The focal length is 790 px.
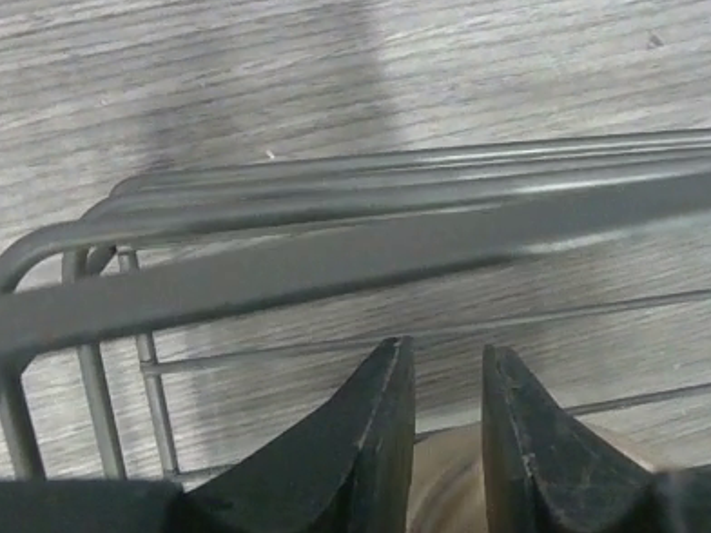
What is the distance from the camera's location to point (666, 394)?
0.749 ft

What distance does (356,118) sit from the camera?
0.18 m

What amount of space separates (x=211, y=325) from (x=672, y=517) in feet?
0.56

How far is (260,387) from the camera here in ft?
0.68

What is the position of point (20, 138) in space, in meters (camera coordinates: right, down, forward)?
(-0.068, -0.026, 0.171)

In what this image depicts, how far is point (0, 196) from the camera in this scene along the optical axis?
0.577ft

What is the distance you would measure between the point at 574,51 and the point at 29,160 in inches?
4.82

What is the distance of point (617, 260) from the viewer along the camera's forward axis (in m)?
0.21

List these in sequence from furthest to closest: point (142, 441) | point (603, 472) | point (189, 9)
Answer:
point (142, 441), point (189, 9), point (603, 472)

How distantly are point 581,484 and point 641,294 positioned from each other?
0.489 ft

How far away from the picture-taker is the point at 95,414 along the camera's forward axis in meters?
0.20

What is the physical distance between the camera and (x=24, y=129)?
0.17 meters

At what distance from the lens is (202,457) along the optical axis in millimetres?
214

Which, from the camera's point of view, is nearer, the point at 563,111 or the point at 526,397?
the point at 526,397

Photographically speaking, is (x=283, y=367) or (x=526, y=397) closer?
(x=526, y=397)

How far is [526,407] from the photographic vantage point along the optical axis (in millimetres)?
102

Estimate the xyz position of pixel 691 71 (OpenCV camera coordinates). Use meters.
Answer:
(0.084, -0.049, 0.185)

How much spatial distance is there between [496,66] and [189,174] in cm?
7.3

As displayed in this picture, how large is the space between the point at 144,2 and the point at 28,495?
0.474ft

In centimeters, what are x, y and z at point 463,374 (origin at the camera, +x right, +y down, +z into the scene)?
(3.0, 3.0, 21.5)

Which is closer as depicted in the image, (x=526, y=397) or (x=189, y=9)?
(x=526, y=397)

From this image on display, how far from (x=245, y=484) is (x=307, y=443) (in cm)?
1.4

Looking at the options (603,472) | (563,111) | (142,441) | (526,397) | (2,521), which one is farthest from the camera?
(142,441)
